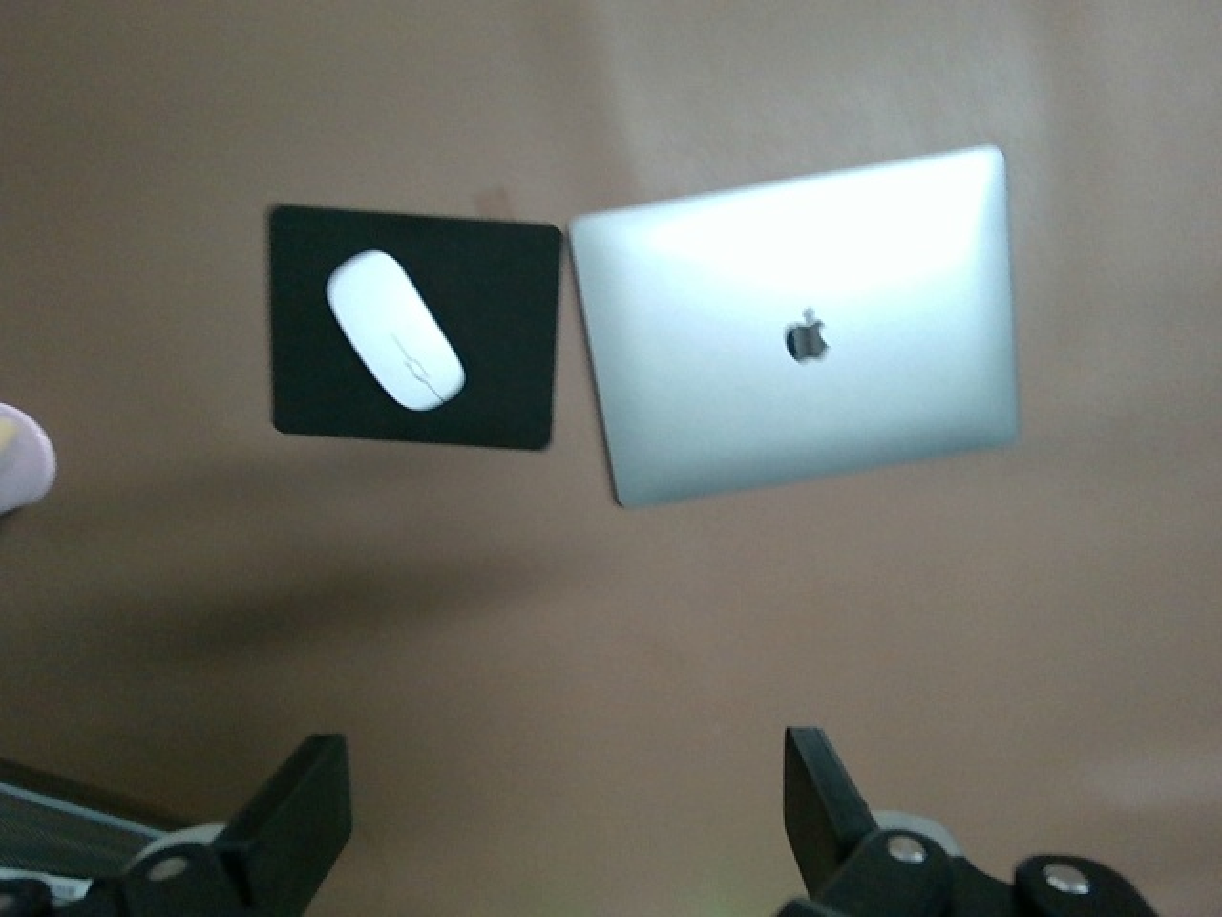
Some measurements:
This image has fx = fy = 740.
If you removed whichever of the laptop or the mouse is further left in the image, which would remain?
The laptop
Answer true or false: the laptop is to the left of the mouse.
False
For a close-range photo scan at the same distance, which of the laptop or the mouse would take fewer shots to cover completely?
The mouse
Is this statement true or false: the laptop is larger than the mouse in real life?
True
